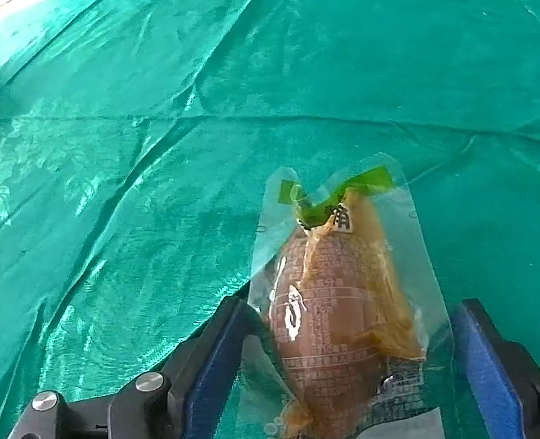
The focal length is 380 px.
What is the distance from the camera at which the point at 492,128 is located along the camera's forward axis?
0.166 metres

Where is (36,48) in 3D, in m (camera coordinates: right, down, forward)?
(-0.276, -0.184, 0.348)

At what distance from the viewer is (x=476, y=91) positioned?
0.606 feet

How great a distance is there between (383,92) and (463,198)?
0.264 ft

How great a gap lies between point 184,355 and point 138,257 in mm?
76

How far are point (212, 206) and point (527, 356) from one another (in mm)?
129

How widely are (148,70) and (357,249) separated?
0.214 m

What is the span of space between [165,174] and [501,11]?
0.986 ft

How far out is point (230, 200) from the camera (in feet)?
0.536

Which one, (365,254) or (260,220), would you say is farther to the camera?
(260,220)

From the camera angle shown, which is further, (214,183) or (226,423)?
(214,183)

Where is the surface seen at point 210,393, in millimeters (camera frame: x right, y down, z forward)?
(-15, 40, 83)

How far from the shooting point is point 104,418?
7.4 centimetres

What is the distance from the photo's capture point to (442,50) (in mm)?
215

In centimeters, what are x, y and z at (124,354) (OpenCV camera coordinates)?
(-5.5, 4.8, 12.9)

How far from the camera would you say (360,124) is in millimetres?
180

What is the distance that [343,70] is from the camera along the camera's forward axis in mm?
211

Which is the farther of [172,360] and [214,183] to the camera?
[214,183]

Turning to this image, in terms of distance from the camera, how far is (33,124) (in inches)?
9.44

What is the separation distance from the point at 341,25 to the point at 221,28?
0.306 ft

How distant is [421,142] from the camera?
0.167 metres

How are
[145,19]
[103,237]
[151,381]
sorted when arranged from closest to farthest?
[151,381], [103,237], [145,19]

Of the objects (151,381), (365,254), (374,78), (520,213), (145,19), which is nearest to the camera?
(151,381)
